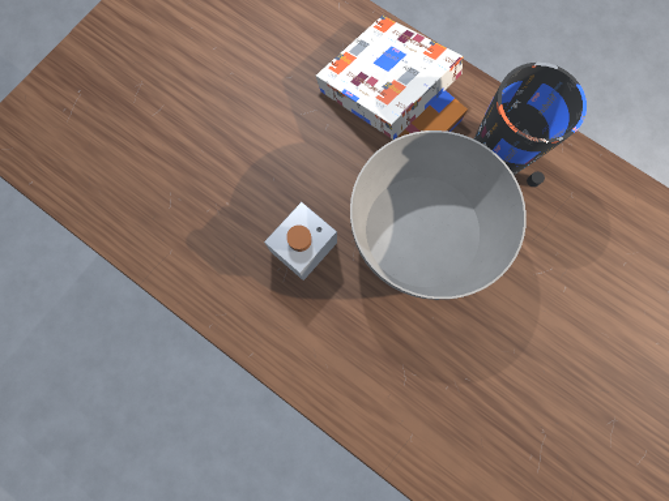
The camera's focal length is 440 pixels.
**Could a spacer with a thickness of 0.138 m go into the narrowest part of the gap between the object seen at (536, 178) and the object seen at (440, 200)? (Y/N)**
N

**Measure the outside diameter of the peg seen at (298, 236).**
approximately 0.027 m

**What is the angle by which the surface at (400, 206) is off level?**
approximately 0°

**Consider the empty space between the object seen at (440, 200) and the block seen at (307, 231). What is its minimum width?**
approximately 0.017 m

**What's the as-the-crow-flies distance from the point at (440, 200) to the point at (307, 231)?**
approximately 0.188 m

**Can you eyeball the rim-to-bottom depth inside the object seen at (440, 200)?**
approximately 0.082 m

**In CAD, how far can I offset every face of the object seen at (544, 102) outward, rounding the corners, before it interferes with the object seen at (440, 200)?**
approximately 0.009 m

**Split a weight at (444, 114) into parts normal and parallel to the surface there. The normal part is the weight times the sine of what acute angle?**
approximately 90°

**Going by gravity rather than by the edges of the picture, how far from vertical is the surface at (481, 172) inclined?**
approximately 13°

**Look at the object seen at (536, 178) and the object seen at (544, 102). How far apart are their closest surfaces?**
approximately 0.013 m

